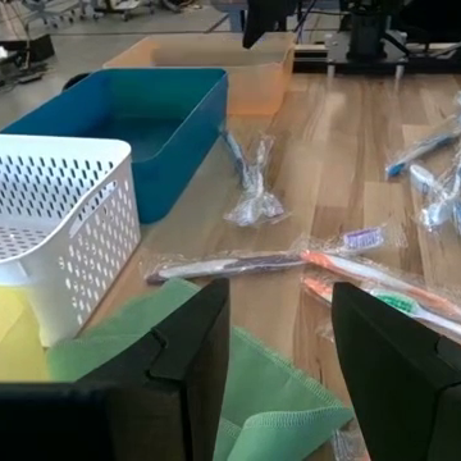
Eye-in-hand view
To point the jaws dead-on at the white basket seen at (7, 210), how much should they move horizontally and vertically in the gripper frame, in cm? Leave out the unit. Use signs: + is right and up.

-23.8, -5.7

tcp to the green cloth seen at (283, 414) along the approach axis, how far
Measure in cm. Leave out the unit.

5.8

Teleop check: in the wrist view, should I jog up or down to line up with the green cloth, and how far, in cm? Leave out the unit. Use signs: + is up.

-9.2

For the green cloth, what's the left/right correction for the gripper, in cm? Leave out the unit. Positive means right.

0.8

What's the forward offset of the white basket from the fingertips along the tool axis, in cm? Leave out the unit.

27.9

